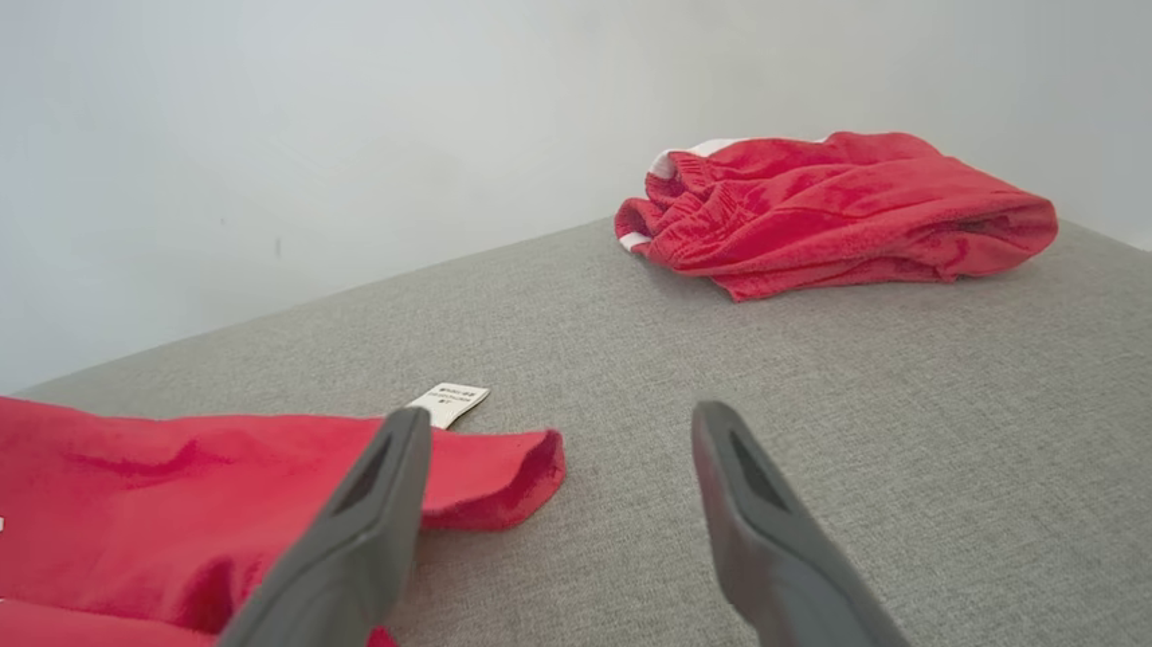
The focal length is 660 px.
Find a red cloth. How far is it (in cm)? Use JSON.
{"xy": [772, 214], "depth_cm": 29.6}
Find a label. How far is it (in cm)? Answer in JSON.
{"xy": [450, 399], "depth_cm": 28.2}
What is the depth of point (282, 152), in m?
0.545
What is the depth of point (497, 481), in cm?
21.0
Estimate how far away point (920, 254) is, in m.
0.285
